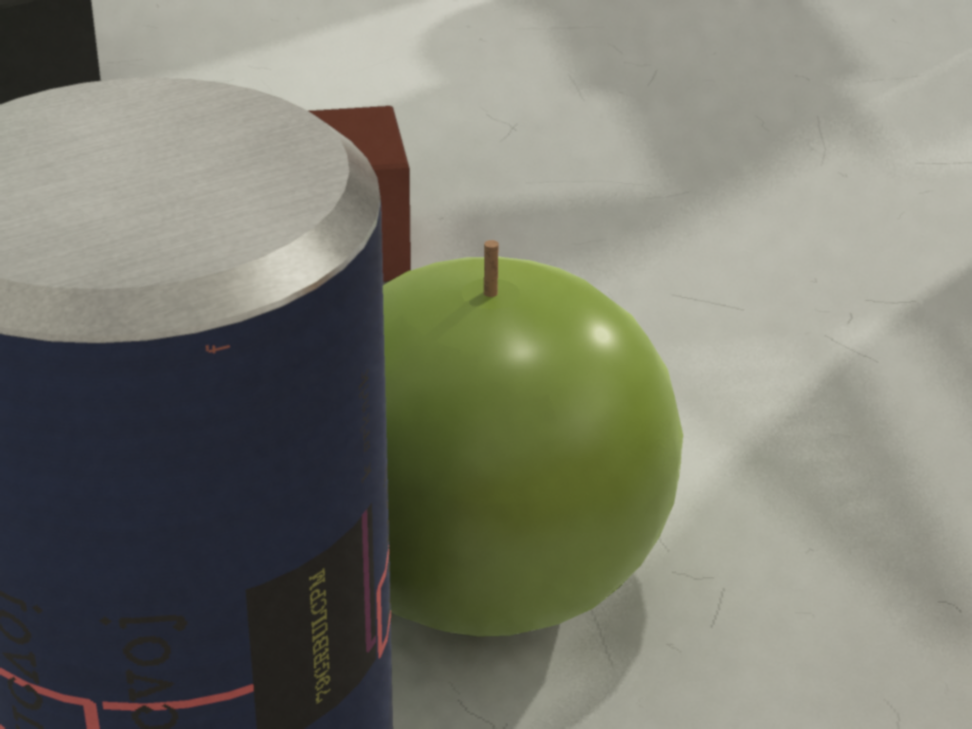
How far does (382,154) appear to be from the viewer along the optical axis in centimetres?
43.7

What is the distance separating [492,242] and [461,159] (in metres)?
0.191

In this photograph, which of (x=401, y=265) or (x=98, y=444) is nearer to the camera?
(x=98, y=444)

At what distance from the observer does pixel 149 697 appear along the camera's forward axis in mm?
250

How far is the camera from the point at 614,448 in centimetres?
31.3

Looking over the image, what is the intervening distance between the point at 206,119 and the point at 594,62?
317 mm

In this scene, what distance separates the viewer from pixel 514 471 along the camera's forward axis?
306 mm

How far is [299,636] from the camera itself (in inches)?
10.01

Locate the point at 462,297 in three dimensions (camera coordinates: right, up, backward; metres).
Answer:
(-0.004, 0.012, -0.321)

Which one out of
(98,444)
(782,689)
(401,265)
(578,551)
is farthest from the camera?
(401,265)

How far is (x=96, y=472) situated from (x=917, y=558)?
19.5 centimetres

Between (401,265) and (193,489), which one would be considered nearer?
(193,489)

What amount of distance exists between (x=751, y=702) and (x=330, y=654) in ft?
0.335

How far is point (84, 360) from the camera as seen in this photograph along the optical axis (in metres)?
0.218

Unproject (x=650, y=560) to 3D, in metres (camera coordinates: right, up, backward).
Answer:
(0.033, -0.039, -0.365)

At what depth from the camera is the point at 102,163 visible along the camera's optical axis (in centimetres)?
24.3

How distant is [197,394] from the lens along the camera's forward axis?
0.224 m

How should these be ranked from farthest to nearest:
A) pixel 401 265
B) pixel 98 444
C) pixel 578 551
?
pixel 401 265 → pixel 578 551 → pixel 98 444

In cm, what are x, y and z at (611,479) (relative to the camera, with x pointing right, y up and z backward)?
(2.1, -2.0, -31.2)

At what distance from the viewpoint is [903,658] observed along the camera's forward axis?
1.125 ft

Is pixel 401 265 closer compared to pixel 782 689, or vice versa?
pixel 782 689

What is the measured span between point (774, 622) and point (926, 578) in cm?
3.5

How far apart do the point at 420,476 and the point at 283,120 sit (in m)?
0.077
